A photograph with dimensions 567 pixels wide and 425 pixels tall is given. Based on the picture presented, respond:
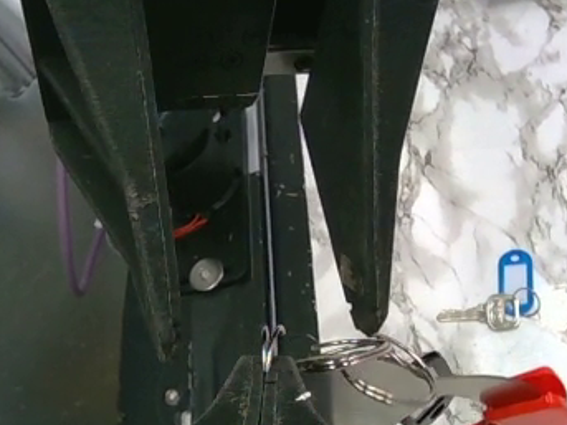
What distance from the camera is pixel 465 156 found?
1.646ft

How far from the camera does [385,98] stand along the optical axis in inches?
5.75

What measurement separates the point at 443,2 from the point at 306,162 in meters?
0.20

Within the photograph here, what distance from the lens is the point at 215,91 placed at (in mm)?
187

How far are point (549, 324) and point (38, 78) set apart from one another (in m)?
0.34

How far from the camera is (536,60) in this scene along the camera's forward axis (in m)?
0.53

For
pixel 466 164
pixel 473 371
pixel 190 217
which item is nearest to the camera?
pixel 473 371

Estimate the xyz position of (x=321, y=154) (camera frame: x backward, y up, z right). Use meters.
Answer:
(-0.178, 0.015, 0.010)

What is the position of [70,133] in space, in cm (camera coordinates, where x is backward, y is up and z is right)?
(-17.6, 2.1, -5.7)

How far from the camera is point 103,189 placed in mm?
168

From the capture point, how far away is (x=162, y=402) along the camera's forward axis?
1.542 ft

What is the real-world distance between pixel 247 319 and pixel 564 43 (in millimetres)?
335

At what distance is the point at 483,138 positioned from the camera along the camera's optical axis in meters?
0.51

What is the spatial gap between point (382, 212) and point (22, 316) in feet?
1.67

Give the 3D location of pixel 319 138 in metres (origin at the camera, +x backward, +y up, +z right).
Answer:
(-0.179, 0.020, 0.010)

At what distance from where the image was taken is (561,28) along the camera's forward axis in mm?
540

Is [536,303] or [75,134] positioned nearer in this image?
[75,134]

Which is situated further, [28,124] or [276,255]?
[28,124]

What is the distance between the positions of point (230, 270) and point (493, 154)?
220 millimetres

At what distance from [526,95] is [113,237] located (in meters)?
0.43

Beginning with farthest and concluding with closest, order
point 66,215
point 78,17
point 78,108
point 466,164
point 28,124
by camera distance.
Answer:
point 28,124 > point 66,215 > point 466,164 > point 78,108 > point 78,17

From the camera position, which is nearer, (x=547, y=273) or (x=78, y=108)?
(x=78, y=108)

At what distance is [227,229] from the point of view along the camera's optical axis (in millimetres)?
539
